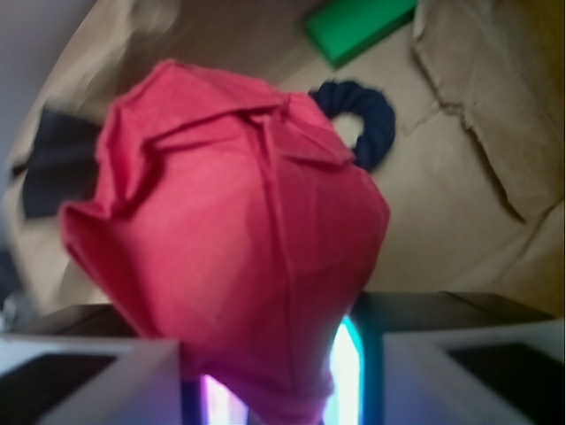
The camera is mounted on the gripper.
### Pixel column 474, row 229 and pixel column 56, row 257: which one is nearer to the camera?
Pixel column 56, row 257.

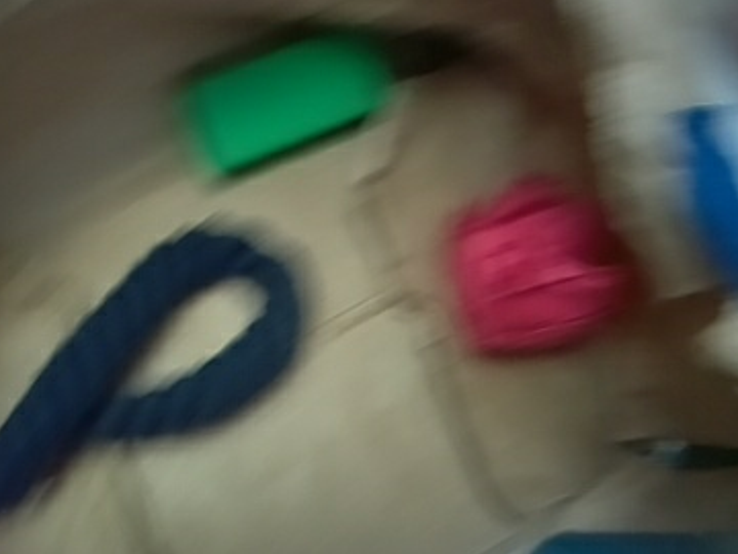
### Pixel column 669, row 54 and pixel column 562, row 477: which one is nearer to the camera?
Pixel column 669, row 54.

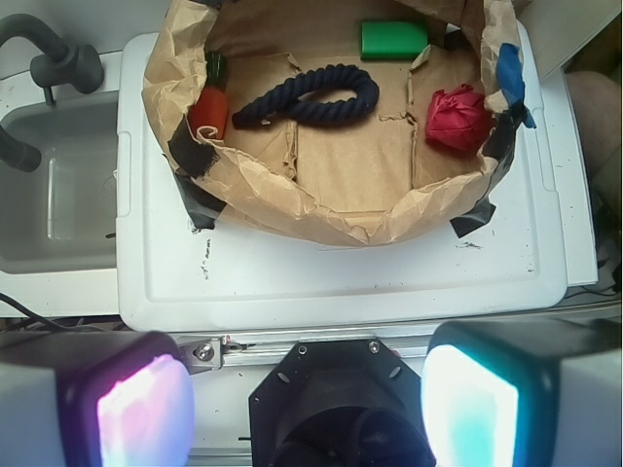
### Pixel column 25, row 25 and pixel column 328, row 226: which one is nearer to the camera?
Pixel column 328, row 226.

